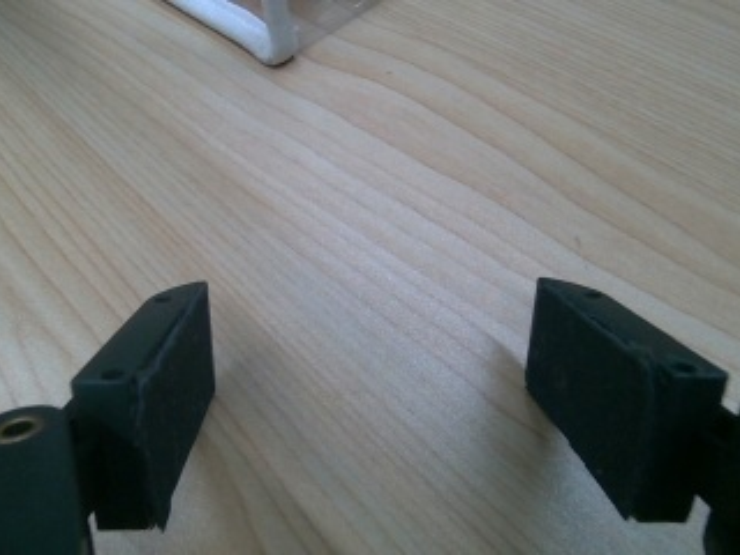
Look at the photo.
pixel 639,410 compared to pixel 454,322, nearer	pixel 639,410
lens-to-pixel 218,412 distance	0.099 metres
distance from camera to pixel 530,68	0.161 metres
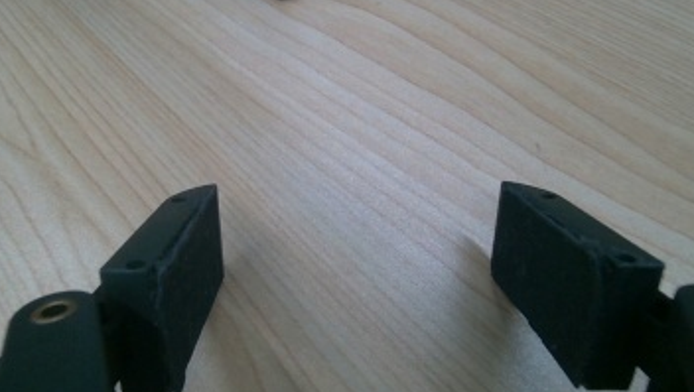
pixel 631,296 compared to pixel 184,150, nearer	pixel 631,296
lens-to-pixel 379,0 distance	0.155 metres
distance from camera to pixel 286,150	0.122 metres
